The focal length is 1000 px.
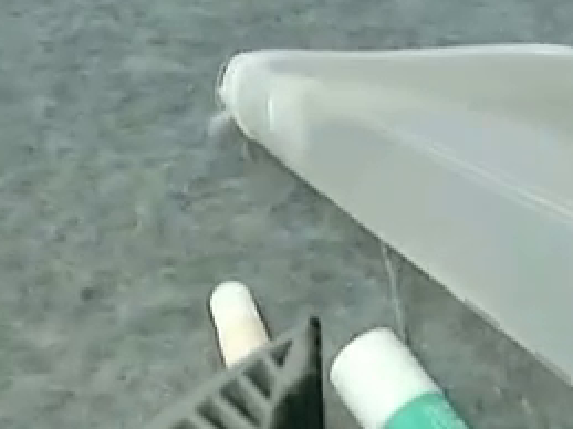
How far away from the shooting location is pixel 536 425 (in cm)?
22.0

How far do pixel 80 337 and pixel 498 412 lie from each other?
103 millimetres

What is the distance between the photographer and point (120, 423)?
0.778ft

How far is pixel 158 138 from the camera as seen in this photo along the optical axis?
0.299 m

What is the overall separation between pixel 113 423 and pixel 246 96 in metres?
0.096

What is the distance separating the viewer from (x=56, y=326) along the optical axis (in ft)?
0.841

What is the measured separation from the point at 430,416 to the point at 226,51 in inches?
6.05

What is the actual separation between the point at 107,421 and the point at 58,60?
132 mm

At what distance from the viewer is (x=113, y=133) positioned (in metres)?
0.300

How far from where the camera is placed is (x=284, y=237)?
10.66 inches

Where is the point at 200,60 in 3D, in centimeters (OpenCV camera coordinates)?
(-2.7, -4.8, 32.0)

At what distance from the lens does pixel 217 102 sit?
308 mm

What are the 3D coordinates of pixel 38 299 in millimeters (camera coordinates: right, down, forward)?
(-61, 21, 262)

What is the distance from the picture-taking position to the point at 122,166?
29.1 cm

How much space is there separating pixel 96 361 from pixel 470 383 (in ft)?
0.294

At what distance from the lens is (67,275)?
0.875ft

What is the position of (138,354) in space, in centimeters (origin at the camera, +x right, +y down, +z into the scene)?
(-3.5, 3.4, 24.9)
